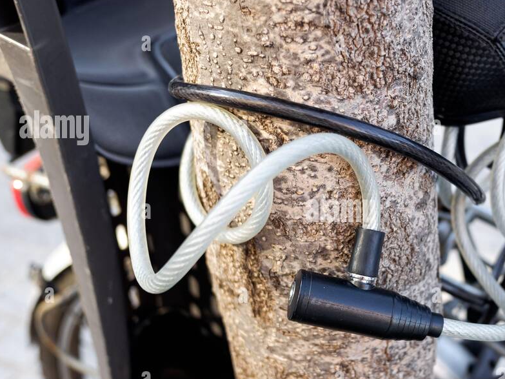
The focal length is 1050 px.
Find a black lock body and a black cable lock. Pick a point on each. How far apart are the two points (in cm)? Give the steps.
Black lock body: pixel (360, 309), depth: about 51.5 cm
Black cable lock: pixel (332, 126), depth: about 49.6 cm
Difference in the image plane: about 8.9 cm
Depth difference = 51.5 - 49.6 = 1.9 cm
Total distance = sqrt(difference in the image plane^2 + depth difference^2) = sqrt(8.9^2 + 1.9^2) = 9.1 cm
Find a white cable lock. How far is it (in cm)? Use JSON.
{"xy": [236, 193], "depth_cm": 48.6}
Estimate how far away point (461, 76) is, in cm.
61.2
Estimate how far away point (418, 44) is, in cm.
51.6
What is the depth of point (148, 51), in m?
0.760
